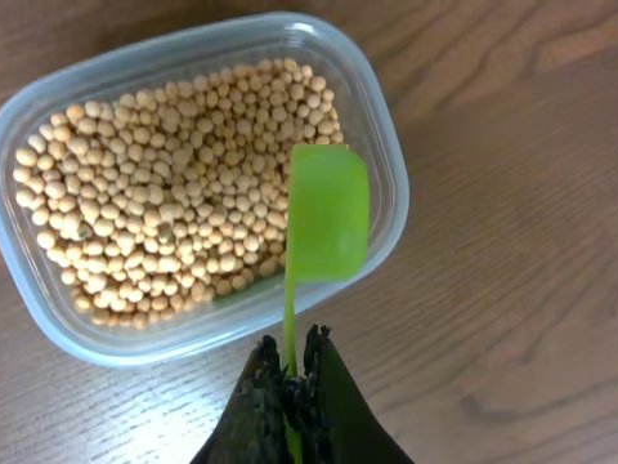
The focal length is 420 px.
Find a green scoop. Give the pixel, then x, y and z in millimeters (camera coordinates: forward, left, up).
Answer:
(326,212), at (111, -4, 5)

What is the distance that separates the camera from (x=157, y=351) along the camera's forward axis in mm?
156

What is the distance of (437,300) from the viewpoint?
0.272 meters

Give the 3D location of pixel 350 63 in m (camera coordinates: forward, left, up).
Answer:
(0.175, -0.017, 0.070)

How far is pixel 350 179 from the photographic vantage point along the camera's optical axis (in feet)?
0.371

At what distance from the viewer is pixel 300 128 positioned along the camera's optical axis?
0.193 meters

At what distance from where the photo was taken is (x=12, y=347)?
20.5 centimetres

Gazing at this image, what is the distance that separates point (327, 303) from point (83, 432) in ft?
0.498

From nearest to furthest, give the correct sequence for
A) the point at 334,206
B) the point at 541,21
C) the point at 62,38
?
the point at 334,206 → the point at 62,38 → the point at 541,21

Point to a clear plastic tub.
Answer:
(41, 290)

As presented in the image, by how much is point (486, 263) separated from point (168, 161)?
21.2cm

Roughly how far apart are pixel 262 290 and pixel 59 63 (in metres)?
0.159

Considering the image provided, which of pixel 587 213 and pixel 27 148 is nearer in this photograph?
pixel 27 148

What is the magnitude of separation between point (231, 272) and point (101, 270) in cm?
5.5

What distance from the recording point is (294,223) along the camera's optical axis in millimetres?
111

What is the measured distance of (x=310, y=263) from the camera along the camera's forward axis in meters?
0.110

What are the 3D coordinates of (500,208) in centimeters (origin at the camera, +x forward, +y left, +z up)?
(28.3, -12.5, 1.6)

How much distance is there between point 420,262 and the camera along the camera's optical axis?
0.268m

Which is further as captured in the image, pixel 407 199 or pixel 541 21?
pixel 541 21
